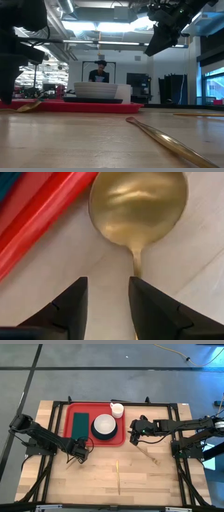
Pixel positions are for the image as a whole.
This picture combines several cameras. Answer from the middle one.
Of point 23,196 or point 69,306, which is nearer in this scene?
point 69,306

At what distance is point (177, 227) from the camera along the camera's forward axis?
0.12 meters

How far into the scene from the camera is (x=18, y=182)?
0.366 ft

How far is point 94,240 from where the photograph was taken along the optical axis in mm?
121

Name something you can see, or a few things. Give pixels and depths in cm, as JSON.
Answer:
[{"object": "gold spoon", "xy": [137, 195], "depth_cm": 10.5}]

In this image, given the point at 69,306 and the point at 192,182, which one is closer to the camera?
the point at 69,306

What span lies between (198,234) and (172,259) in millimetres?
20

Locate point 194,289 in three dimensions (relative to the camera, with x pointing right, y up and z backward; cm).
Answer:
(4.9, -2.0, -13.0)

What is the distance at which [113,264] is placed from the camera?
125 millimetres

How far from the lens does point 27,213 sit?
11.0 centimetres

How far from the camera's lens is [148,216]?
109 mm

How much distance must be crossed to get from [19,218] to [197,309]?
0.397 feet

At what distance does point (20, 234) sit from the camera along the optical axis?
9.8 centimetres

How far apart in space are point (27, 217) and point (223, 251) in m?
0.11

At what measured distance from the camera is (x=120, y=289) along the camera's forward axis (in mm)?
128

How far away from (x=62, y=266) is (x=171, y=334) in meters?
0.08

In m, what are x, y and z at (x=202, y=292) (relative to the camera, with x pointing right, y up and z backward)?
(0.053, -0.022, -0.130)
